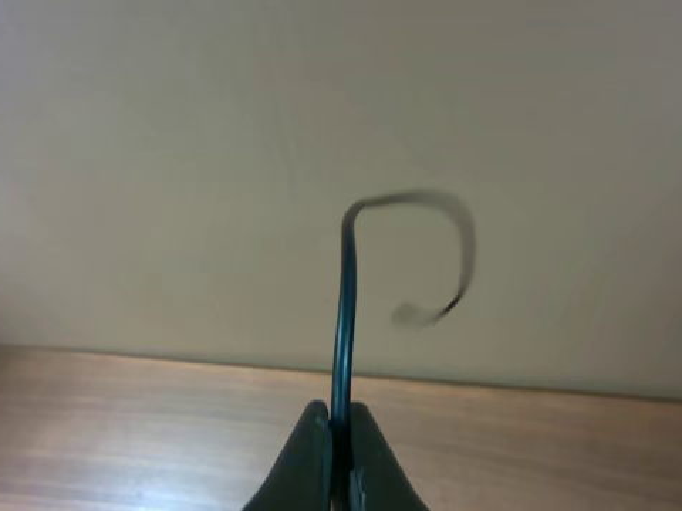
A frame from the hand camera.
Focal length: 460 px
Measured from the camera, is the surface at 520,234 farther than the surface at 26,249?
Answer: no
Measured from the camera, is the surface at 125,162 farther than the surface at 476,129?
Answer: yes
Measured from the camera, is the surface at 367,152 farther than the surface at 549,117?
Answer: yes
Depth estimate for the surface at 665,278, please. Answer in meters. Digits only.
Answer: 0.476
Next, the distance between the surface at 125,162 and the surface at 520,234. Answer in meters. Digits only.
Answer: 0.444
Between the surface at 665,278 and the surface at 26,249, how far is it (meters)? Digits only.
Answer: 0.841
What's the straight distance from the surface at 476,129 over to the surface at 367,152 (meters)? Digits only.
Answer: 0.104
